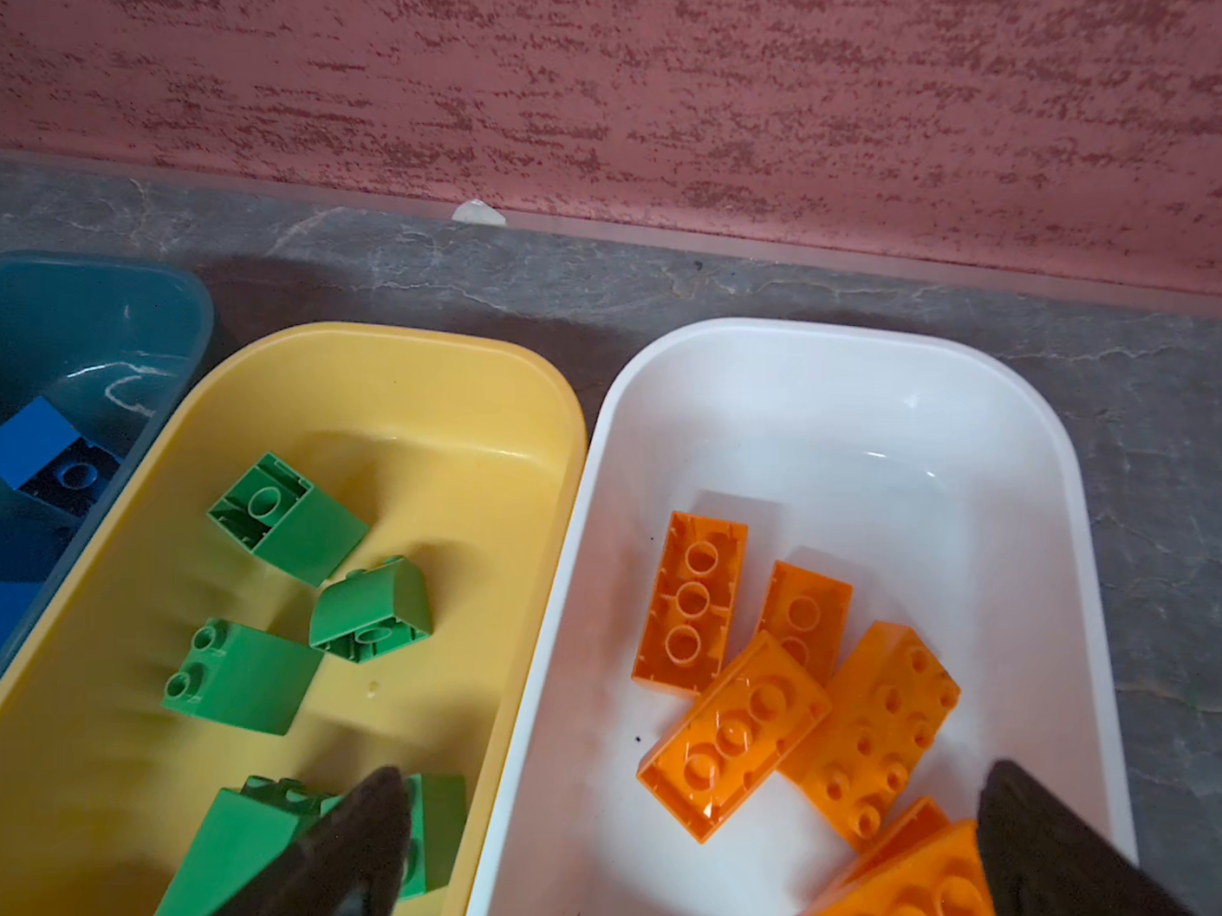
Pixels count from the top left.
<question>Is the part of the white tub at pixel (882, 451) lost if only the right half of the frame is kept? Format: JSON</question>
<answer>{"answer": "no"}</answer>
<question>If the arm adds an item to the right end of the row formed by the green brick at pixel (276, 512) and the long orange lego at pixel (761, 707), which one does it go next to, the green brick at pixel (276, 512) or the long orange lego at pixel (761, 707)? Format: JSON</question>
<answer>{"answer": "the long orange lego"}</answer>
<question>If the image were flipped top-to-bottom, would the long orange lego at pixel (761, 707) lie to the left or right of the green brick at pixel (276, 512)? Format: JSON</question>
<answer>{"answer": "right"}</answer>
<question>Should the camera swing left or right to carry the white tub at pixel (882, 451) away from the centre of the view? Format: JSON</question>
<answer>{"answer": "left"}</answer>
